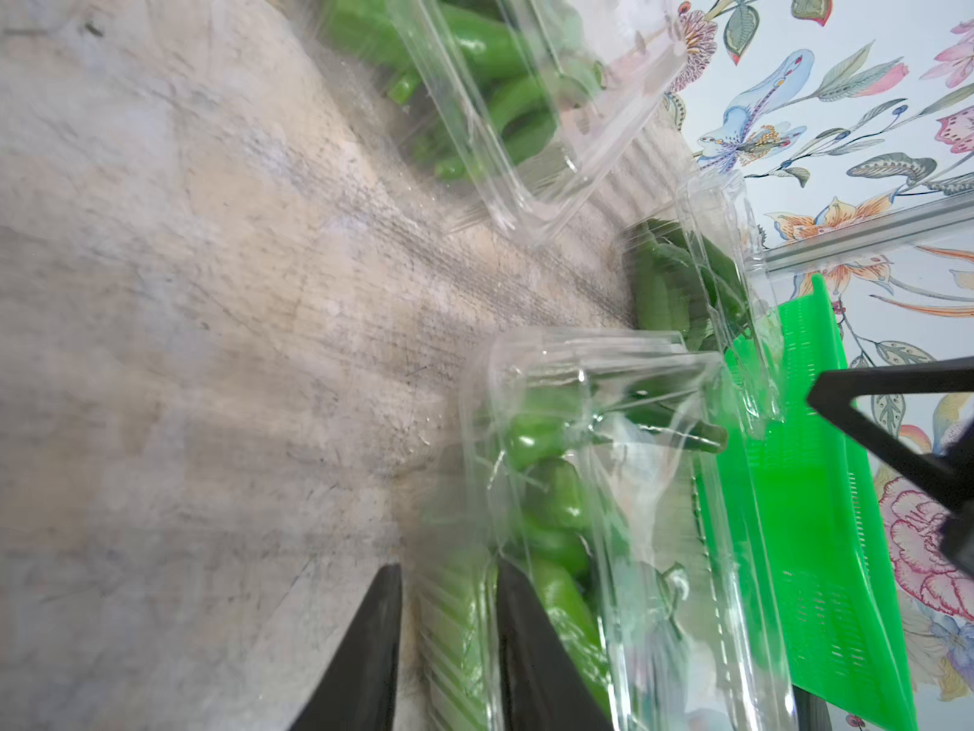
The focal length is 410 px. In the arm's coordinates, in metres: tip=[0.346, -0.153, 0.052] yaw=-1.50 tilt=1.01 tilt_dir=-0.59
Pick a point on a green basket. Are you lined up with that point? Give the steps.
Green basket: at (831, 572)
Where the gripper would land if lowered vertically: (353, 561)
Offset right in the image ≈ 0.301 m
Offset up in the image ≈ -0.034 m
Image right, in the arm's axes = (cos(yaw), sin(yaw)) = (cos(-1.50), sin(-1.50)) = (0.071, -0.997)
Image up, in the arm's axes = (-sin(yaw), cos(yaw)) = (0.997, 0.071)
Move = offset right * image right + offset up * image up = 0.301 * (0.071, -0.997) + (-0.034) * (0.997, 0.071) = (-0.013, -0.303) m
Target = tip + move = (0.346, -0.153) + (-0.013, -0.303) = (0.333, -0.456) m
Distance to move = sqrt((-0.013)^2 + (-0.303)^2) = 0.303 m
Lined up (within 0.02 m)? 0.303 >= 0.02, so no
